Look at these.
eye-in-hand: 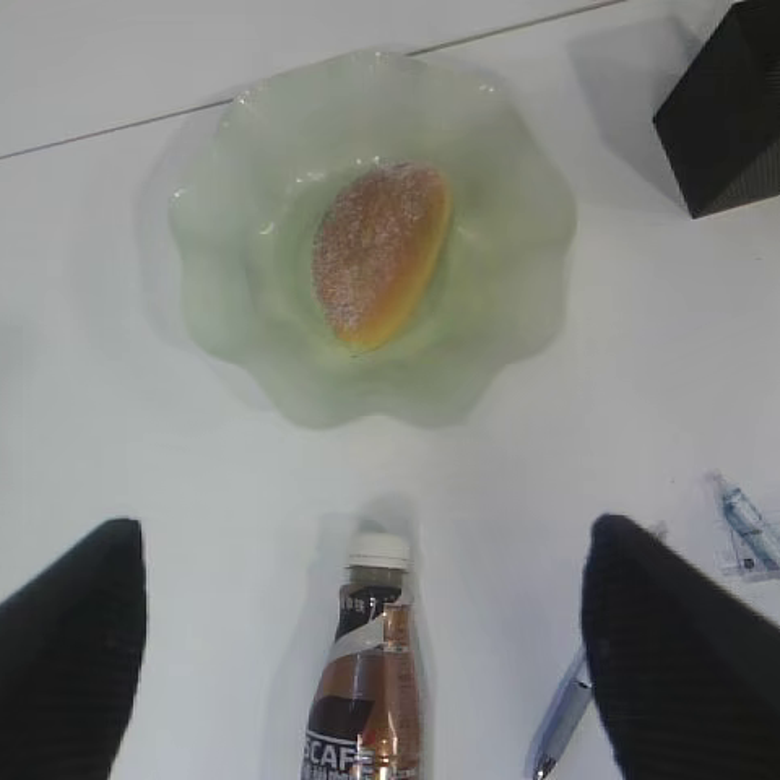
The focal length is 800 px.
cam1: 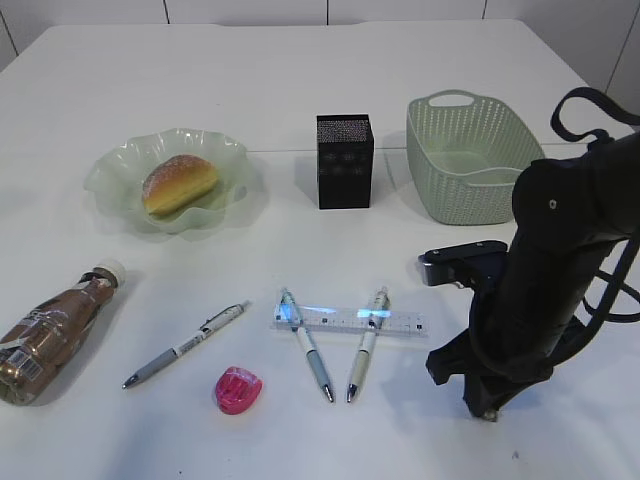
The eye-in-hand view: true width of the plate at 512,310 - 0.22 metres
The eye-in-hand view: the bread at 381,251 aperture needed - 0.07 metres
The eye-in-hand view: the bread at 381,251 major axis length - 0.10 metres
